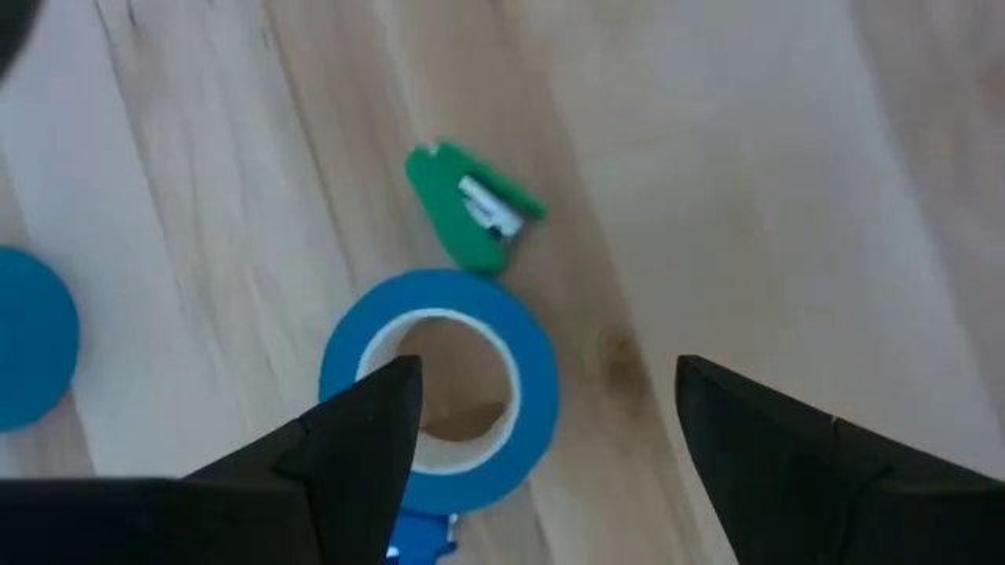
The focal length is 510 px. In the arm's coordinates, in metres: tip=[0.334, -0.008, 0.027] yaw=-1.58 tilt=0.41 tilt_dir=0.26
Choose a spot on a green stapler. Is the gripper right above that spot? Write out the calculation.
Green stapler: at (470, 204)
Going straight down, the gripper lands at: (554, 367)
Error right in the picture ≈ -0.022 m
Error up in the picture ≈ 0.043 m
Picture right, in the arm's axes = (cos(yaw), sin(yaw)) = (cos(-1.58), sin(-1.58)) = (-0.009, -1.000)
Picture up, in the arm's axes = (-sin(yaw), cos(yaw)) = (1.000, -0.009)
Move = error right * picture right + error up * picture up = -0.022 * (-0.009, -1.000) + 0.043 * (1.000, -0.009) = (0.043, 0.022) m
New position = tip + move = (0.334, -0.008) + (0.043, 0.022) = (0.377, 0.014) m
Length of the move = sqrt(0.043^2 + 0.022^2) = 0.048 m
Lined up (within 0.02 m)? 0.048 >= 0.02, so no
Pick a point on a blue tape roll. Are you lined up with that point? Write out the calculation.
Blue tape roll: at (443, 385)
Going straight down, the gripper lands at: (554, 367)
Error right in the picture ≈ -0.034 m
Error up in the picture ≈ -0.008 m
Picture right, in the arm's axes = (cos(yaw), sin(yaw)) = (cos(-1.58), sin(-1.58)) = (-0.009, -1.000)
Picture up, in the arm's axes = (-sin(yaw), cos(yaw)) = (1.000, -0.009)
Move = error right * picture right + error up * picture up = -0.034 * (-0.009, -1.000) + (-0.008) * (1.000, -0.009) = (-0.008, 0.034) m
New position = tip + move = (0.334, -0.008) + (-0.008, 0.034) = (0.326, 0.026) m
Length of the move = sqrt((-0.008)^2 + 0.034^2) = 0.035 m
Lined up (within 0.02 m)? 0.035 >= 0.02, so no
